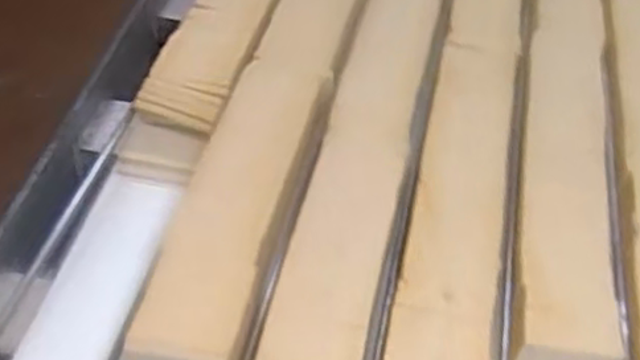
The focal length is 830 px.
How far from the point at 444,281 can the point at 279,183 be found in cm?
17.4

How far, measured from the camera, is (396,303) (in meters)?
0.625

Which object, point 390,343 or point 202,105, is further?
point 202,105

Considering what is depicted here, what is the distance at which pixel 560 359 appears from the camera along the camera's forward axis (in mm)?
604

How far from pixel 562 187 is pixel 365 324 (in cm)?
24.6

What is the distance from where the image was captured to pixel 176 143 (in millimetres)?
793

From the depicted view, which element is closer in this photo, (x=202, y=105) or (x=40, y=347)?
(x=40, y=347)

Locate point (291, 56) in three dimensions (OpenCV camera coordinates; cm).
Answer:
(-2.7, -12.0, 82.9)

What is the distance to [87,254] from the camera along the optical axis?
0.706m

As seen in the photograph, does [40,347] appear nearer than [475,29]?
Yes

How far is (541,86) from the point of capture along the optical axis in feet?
2.732

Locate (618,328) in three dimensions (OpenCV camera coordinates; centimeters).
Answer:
(22.9, 11.4, 61.7)

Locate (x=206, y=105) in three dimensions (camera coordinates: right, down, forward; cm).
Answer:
(-10.6, -7.0, 80.0)

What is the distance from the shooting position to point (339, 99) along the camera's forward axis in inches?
31.18

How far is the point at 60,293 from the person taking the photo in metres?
0.682

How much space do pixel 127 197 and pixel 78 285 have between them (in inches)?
4.21

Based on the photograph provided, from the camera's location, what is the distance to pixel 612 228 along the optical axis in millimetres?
697

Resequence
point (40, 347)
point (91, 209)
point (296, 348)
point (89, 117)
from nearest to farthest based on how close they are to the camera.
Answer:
point (296, 348) < point (40, 347) < point (91, 209) < point (89, 117)

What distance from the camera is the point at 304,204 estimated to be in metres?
0.684

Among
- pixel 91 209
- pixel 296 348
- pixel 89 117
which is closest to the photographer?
pixel 296 348

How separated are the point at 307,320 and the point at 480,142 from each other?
0.882 ft

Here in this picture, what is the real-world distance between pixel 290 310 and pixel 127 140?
0.281 metres

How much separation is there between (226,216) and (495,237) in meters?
0.227
